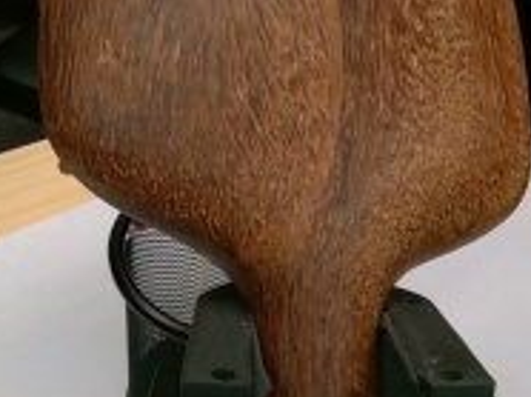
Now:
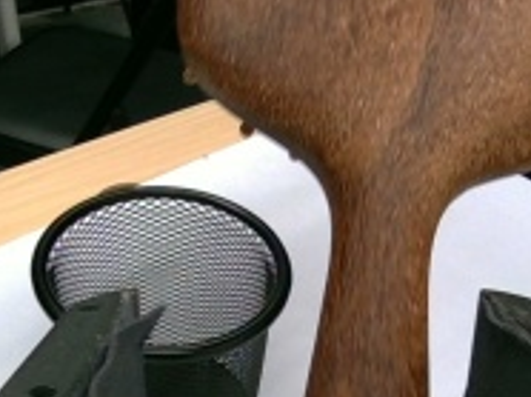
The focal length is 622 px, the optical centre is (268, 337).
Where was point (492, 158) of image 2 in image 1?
moved
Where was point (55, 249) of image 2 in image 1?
[131, 230]
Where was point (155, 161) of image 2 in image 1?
hidden
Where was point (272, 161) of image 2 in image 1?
hidden
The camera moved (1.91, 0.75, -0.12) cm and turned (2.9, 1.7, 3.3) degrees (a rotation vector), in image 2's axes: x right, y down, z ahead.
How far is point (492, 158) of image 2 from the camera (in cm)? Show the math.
Match in image 1: it moved, so can't triangulate
Estimated depth ≈ 10.3 cm
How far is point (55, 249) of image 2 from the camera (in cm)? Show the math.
Match in image 1: (131, 230)
Lens distortion: small
With the camera's turn undone = (131, 230) rotated by (-2.9, -1.7, -3.3) degrees = (108, 270)
Parallax in x = 108 - 55 = 53 px
Pixels from centre = 108 - 268 = -160 px
Depth = (focal length * move right - pixels from centre * move ahead) / parallax = (622 * 1.91 - (-160) * (-0.12)) / 53 = (1188.02 - 19.2) / 53 = 1168.82 / 53 = 22.1 cm
